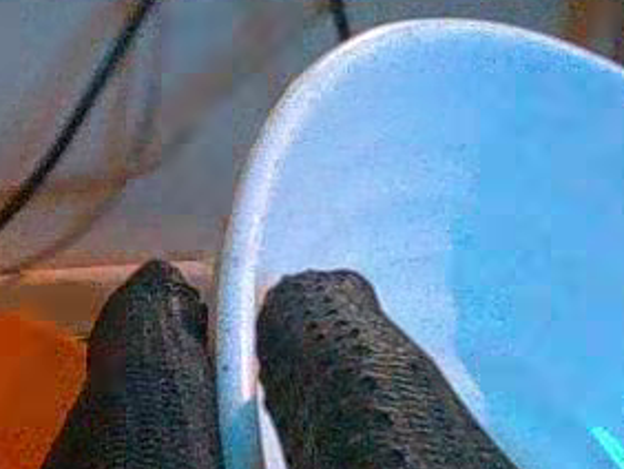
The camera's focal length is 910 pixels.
<question>What's the camera's distance to the spot at pixel x=242, y=209? Measure in metres.</question>
<answer>0.10 metres.</answer>
<question>From the spot at pixel x=516, y=377, how far is the spot at pixel x=32, y=388? Measure in metres.</question>
<answer>0.25 metres.</answer>
<question>Is the spot at pixel x=516, y=377 more distant from the camera than 0.09 metres? Return a boolean.</question>
<answer>True</answer>
